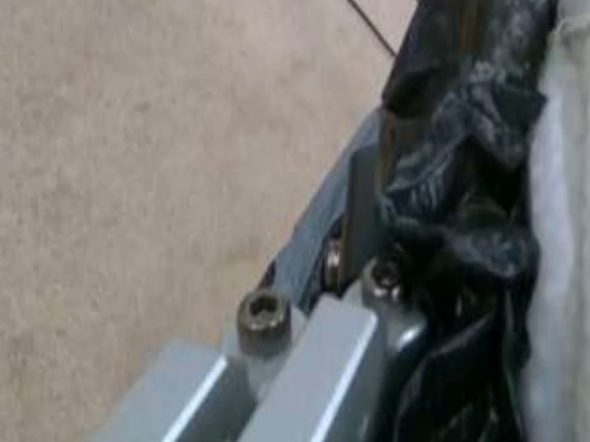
The depth of the spot at pixel <208, 139> is 790 mm.
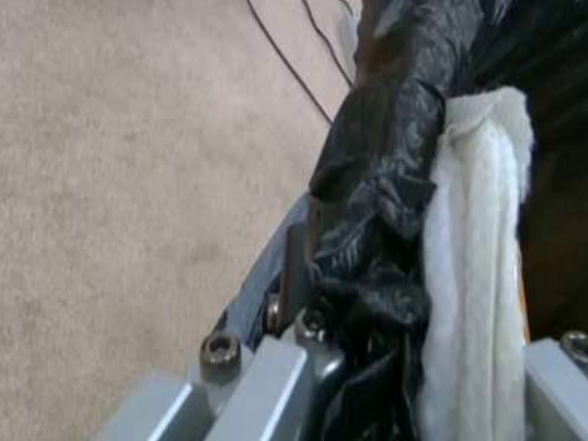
The depth of the spot at pixel <49, 47> is 730 mm.
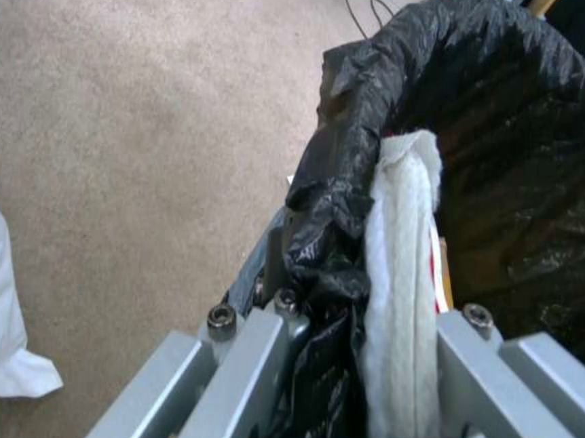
The depth of the spot at pixel <26, 159> is 479 mm.
